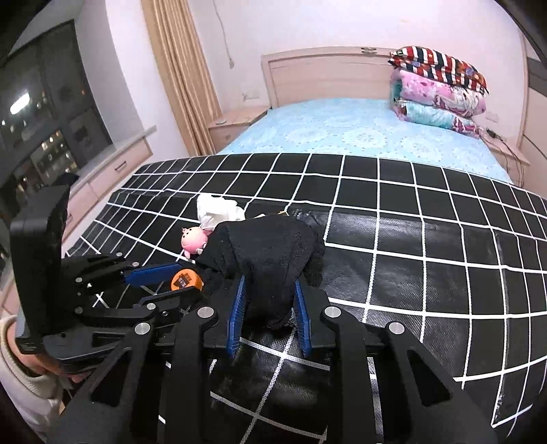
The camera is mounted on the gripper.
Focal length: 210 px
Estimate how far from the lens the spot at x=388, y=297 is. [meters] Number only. 0.138
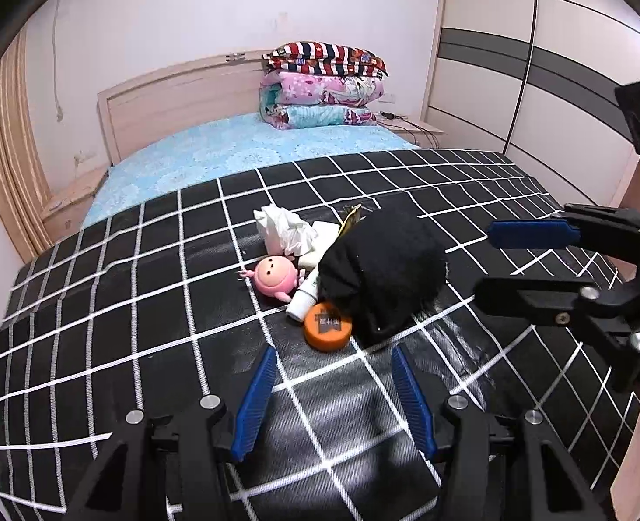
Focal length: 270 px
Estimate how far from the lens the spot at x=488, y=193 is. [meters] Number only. 0.322
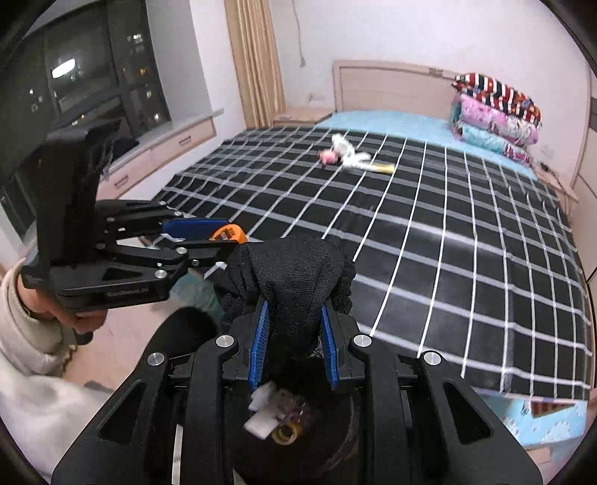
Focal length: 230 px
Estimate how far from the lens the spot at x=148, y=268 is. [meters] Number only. 0.116
